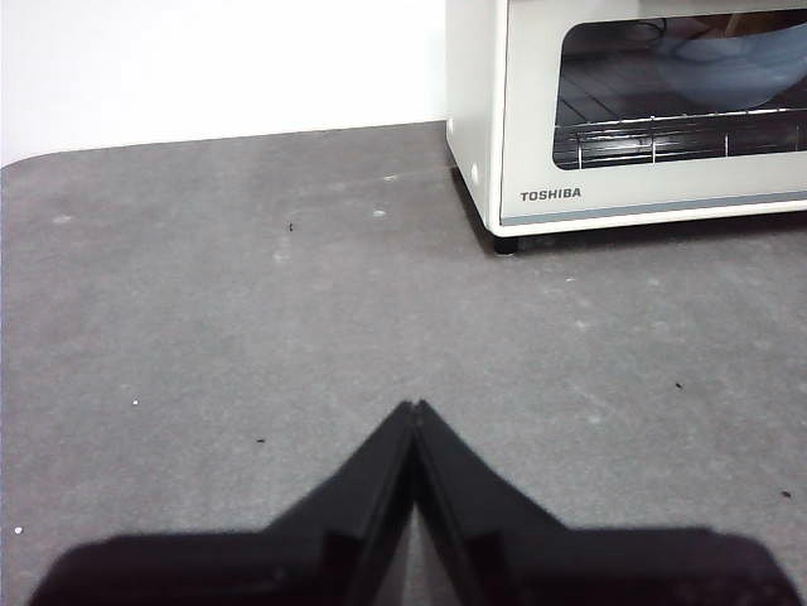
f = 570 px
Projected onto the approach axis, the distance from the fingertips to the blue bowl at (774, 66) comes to 28.3 centimeters.
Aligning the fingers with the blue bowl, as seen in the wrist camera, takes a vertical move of 8.5 centimeters up.
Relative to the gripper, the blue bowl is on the right.
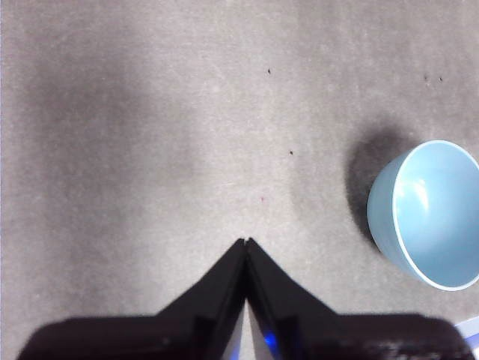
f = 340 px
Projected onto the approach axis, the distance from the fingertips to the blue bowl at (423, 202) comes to 20.2 centimeters.
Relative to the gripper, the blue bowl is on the right.
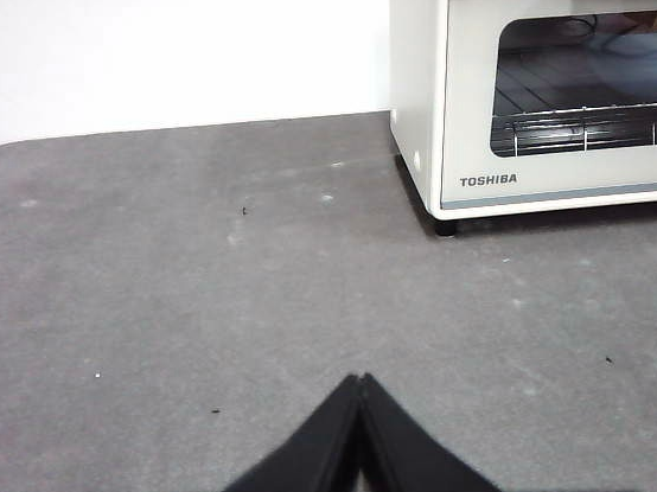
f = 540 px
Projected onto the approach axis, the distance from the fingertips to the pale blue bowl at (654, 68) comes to 28.1 centimeters.
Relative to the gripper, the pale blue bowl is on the right.
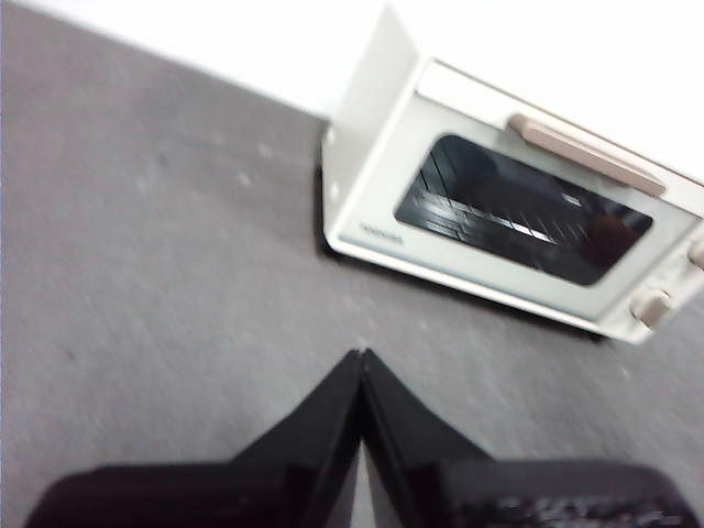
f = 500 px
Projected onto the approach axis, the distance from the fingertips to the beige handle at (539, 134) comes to 25.4 centimeters.
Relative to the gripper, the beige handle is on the right.
